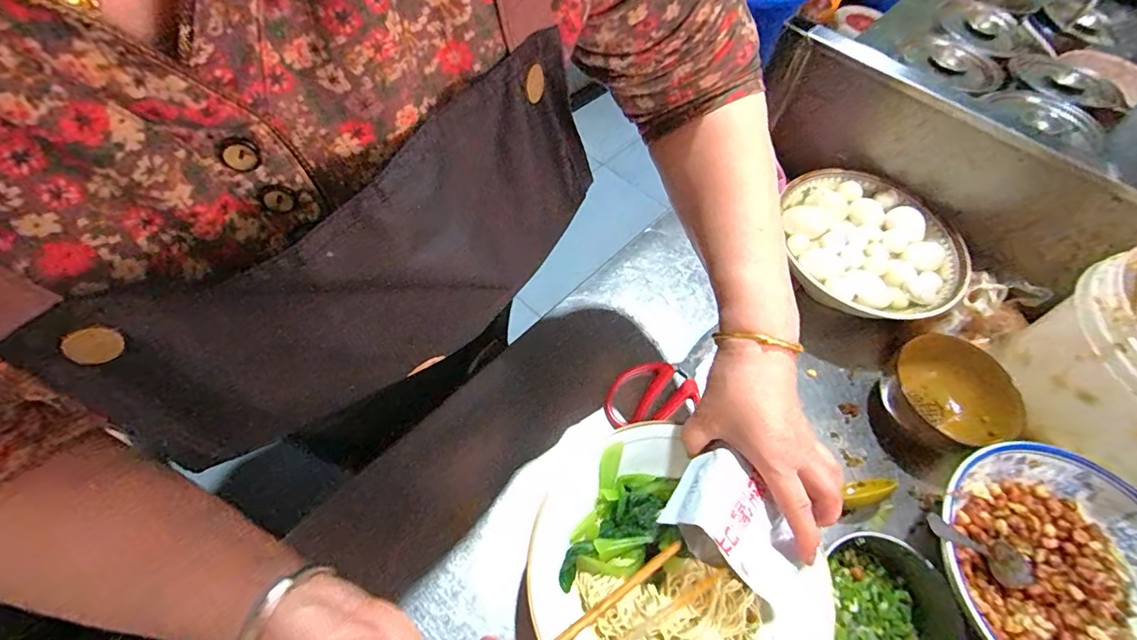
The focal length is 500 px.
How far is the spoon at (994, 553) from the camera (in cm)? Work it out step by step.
Edges: (932, 512), (1029, 586)
Actual size across the view ≈ 9.9 cm
Apparent size = sqrt((1029 - 932)^2 + (586 - 512)^2) = 122 px
Distance from the camera = focal length * actual size / apparent size = 500 * 9.9 / 122 = 40.6 cm
